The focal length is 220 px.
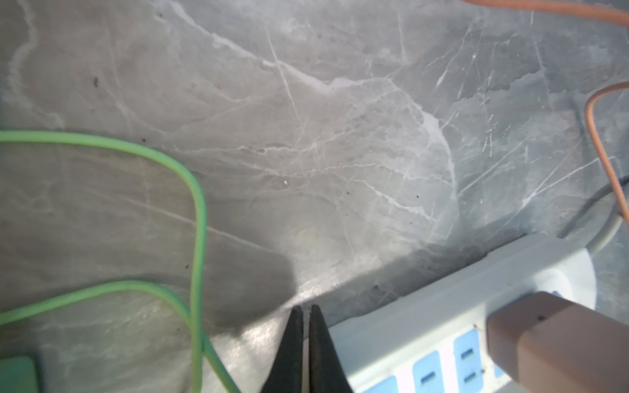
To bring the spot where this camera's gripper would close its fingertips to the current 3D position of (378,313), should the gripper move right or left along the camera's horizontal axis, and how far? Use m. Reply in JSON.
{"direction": "right", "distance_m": 0.036}

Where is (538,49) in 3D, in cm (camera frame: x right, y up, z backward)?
(15.5, 9.0, -14.8)

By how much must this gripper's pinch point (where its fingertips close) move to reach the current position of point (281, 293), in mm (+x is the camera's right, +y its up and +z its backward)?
(-13, 4, -12)

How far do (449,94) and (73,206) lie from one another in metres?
0.186

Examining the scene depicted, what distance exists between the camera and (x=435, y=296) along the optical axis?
0.388ft

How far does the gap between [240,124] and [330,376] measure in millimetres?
91

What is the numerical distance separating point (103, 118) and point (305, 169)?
0.263 feet

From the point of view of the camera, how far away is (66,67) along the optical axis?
0.078 meters

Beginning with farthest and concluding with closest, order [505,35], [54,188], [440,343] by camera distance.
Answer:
[505,35] → [440,343] → [54,188]

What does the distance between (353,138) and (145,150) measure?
0.090 meters

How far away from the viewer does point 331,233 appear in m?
0.113

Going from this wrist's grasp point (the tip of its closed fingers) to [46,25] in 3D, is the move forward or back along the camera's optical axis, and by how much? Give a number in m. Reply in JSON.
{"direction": "back", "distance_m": 0.019}

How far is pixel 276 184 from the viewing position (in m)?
0.103

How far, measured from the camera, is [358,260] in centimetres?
11.9

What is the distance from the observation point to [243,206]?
100 millimetres

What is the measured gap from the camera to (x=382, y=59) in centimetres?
11.4

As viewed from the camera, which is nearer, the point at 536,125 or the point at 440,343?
the point at 440,343

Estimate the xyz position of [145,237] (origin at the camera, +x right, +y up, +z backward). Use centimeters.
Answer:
(-6.6, -1.7, -8.9)

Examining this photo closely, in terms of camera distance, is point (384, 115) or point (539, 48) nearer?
point (384, 115)

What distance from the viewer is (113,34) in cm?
8.1

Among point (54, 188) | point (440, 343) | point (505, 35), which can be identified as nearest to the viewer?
point (54, 188)

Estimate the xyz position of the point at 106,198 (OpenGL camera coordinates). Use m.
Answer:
(-0.077, -0.002, -0.084)

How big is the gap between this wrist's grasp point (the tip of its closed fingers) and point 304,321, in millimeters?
20

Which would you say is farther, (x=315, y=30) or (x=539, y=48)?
(x=539, y=48)

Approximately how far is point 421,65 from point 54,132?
0.540 ft

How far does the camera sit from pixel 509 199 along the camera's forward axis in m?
0.150

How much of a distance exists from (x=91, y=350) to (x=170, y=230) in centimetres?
5.2
